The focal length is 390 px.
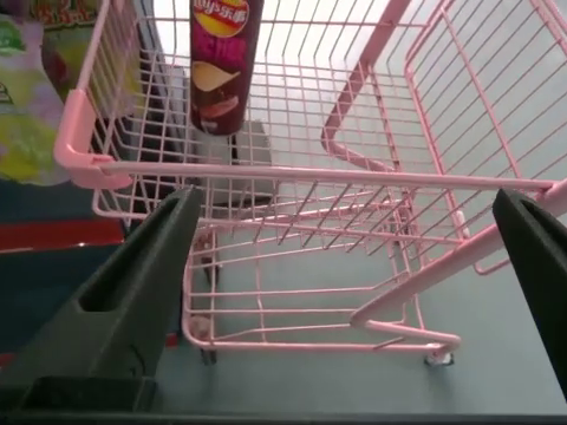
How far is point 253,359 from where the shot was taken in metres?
0.930

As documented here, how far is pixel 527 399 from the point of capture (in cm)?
91.2

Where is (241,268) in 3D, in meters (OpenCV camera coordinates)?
(-0.105, 0.146, 1.018)

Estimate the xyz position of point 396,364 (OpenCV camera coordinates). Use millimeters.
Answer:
(281, 377, 943)

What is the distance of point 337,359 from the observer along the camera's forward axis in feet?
3.090

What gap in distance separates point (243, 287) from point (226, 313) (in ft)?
0.309

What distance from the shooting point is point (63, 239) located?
530 mm

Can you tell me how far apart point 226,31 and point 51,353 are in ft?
1.128

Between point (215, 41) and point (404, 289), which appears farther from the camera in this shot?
point (404, 289)

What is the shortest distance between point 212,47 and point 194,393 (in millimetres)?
776

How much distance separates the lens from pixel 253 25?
35.7 centimetres

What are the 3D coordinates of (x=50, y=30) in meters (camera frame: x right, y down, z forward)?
(-0.289, -0.228, 0.512)

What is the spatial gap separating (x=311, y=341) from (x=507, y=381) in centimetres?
50.8

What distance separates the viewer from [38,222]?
1.684 ft

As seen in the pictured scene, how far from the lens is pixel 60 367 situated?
65 millimetres

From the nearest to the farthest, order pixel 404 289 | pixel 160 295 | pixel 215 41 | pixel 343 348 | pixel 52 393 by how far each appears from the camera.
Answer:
pixel 52 393 < pixel 160 295 < pixel 215 41 < pixel 404 289 < pixel 343 348

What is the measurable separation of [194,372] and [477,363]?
69.8cm

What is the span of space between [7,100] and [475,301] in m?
1.070

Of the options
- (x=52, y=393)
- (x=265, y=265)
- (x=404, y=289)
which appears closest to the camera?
(x=52, y=393)

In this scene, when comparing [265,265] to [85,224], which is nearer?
[85,224]

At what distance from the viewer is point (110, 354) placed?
0.231ft

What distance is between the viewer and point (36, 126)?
46.6cm

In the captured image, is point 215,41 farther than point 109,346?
Yes
